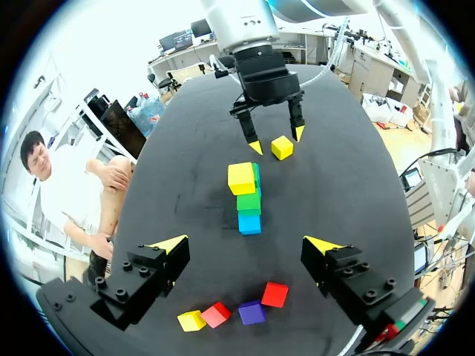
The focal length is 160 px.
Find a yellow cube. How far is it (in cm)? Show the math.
Pixel: (283, 147)
Edges: (273, 153), (291, 141)
Apparent span = √((291 - 273)² + (153 - 141)²) = 22 px
Physical span ≈ 4.1 cm
Depth = focal length · physical span / apparent span = 160 · 4.1 / 22 = 29.8 cm
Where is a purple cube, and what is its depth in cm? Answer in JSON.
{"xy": [251, 311], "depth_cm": 15.6}
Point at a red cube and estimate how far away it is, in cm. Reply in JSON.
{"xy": [274, 297], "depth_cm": 16.2}
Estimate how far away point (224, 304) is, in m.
0.187
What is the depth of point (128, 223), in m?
0.284
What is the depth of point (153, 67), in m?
1.843
